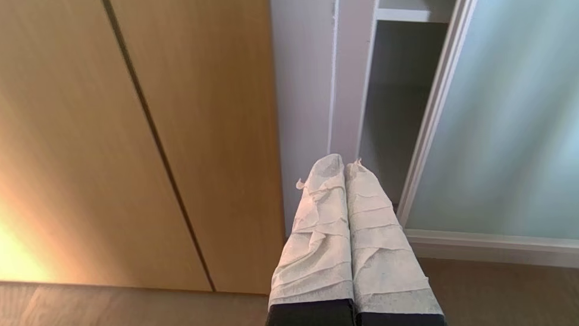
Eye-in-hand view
Which of these two is further from the camera: pixel [305, 118], pixel [96, 103]?
Answer:
pixel [305, 118]
Could you work out the distance between pixel [35, 229] and pixel [572, 238]? Report lengths in cm.
Answer:
~108.9 centimeters
Tell me how much more distant pixel [201, 202] is than pixel [90, 99]. Report lengths in cm.
Answer:
~13.3 centimeters
How far is pixel [299, 106] from me, looking through this camera? Report lengths in cm.
Answer:
~61.2 centimeters
Estimate the true distance between pixel [299, 106] and pixel [305, 118]. Report lengths in cm.
Answer:
~2.5 centimeters
I want to know how far pixel [35, 229] is from the camera. Report lengths in cm.
Answer:
~70.1 centimeters
Pixel [572, 238] — depth? Report lengths in cm.
Answer:
~82.5 centimeters
Roughly how far is pixel [90, 99] from pixel [96, 103] in the actual scene? Report lengths in cm.
Answer:
~0.8 centimeters
